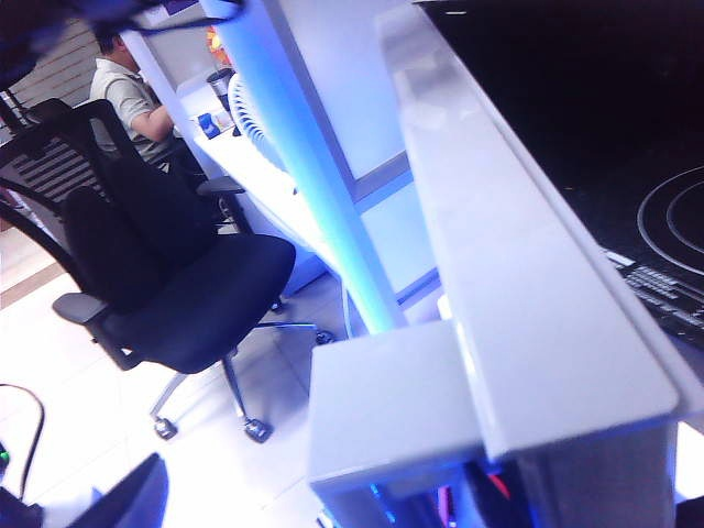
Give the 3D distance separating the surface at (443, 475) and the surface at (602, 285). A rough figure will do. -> ~2 inches
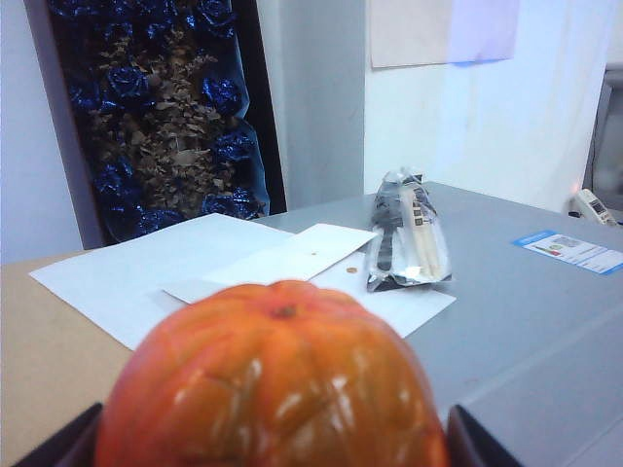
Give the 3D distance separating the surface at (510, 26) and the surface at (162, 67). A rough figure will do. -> ~19 inches
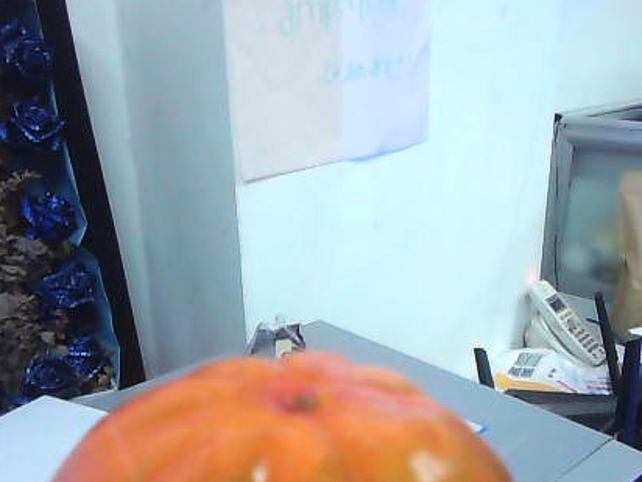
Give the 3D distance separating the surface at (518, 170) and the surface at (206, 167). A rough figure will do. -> ~21 inches
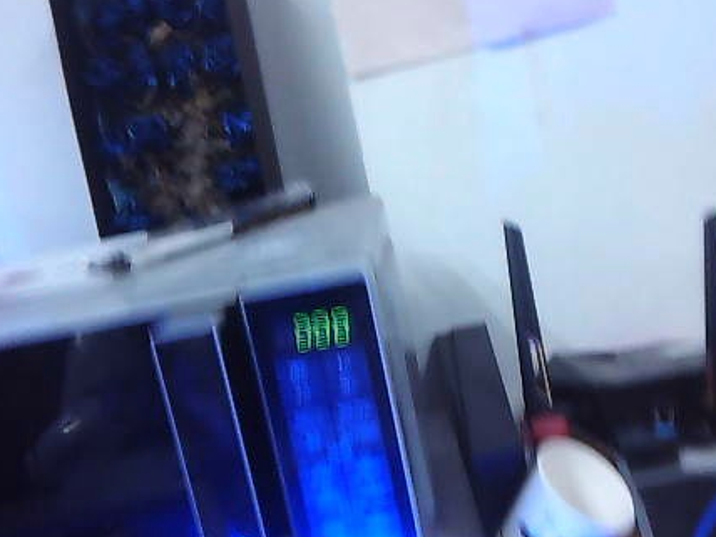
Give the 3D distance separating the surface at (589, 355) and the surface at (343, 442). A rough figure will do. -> ~15 inches
